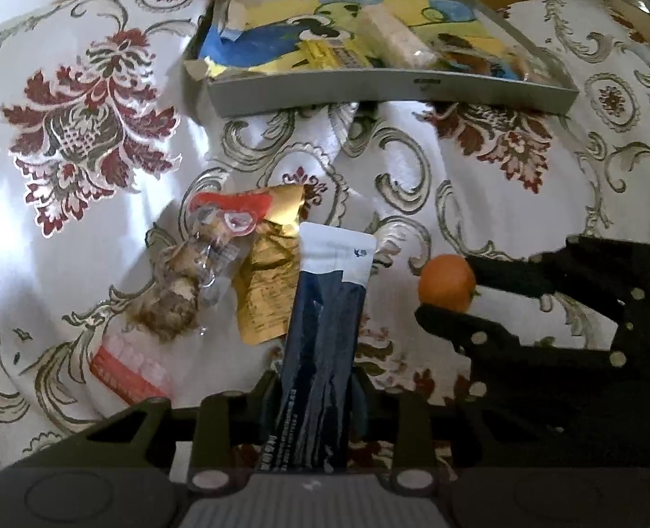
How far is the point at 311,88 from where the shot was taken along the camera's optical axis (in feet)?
0.78

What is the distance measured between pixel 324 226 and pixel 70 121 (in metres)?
0.21

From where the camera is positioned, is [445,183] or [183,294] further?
[445,183]

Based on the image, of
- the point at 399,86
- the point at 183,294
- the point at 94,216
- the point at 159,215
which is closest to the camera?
the point at 183,294

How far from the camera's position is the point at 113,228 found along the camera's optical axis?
19.4cm

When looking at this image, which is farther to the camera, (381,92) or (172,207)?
(381,92)

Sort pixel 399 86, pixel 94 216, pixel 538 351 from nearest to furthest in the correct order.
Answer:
pixel 538 351
pixel 94 216
pixel 399 86

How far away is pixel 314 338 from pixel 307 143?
0.15 m

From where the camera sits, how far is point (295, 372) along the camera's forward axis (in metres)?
0.14

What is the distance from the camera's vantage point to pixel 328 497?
0.05m

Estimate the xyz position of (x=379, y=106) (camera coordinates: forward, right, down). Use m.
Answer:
(0.262, 0.045, -0.130)

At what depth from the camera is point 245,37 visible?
299 mm

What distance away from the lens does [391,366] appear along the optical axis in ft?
0.61

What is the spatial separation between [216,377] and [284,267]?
0.07 meters

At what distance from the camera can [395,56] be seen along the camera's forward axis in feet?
0.81

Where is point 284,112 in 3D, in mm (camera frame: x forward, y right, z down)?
(259, -31, -122)

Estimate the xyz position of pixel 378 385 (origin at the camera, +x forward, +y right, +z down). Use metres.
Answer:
(0.178, 0.029, 0.065)

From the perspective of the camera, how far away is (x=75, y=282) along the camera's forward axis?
174 millimetres

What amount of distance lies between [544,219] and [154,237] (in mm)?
285

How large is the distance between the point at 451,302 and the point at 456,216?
8.3cm

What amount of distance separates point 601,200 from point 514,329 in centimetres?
18.0

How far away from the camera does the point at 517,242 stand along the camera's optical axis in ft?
0.75

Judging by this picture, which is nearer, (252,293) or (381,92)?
(252,293)
